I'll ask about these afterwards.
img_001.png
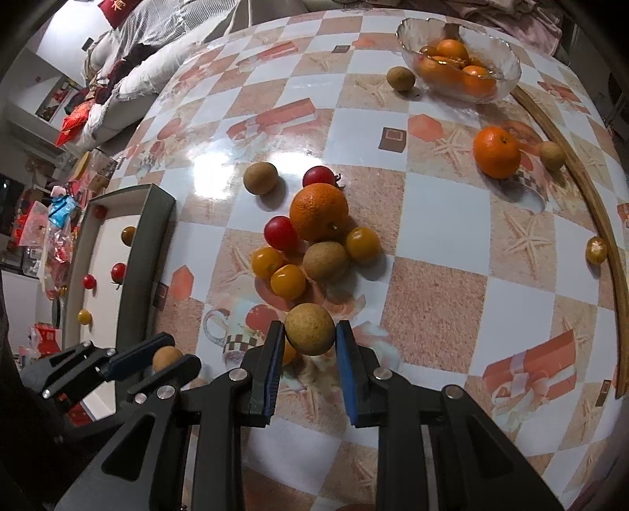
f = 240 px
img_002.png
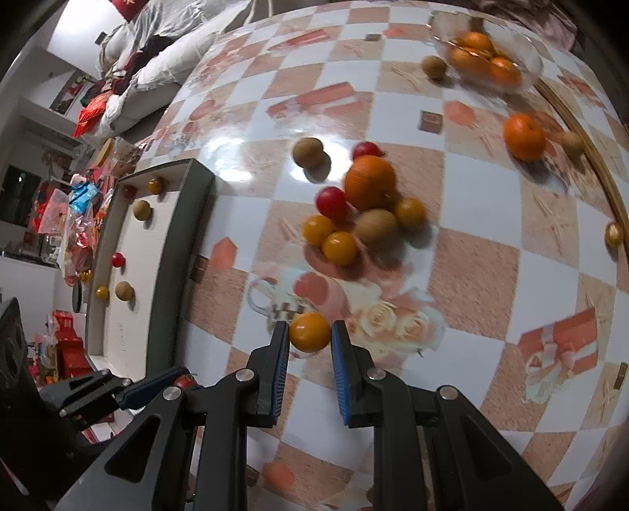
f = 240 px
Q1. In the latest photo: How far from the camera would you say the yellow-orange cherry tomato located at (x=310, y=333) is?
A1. About 11.4cm.

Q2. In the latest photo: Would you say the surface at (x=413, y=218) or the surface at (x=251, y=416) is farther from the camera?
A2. The surface at (x=413, y=218).

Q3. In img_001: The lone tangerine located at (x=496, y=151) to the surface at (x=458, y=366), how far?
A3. About 14.3cm.

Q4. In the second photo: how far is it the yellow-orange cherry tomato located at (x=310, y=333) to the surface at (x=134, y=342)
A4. About 25.6cm.

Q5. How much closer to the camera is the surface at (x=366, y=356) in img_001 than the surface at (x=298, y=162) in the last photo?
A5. 8.5cm.

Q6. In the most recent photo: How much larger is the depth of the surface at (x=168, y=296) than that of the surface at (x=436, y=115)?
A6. About 4.6cm.

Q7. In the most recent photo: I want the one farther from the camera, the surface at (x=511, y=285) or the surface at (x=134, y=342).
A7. The surface at (x=134, y=342).

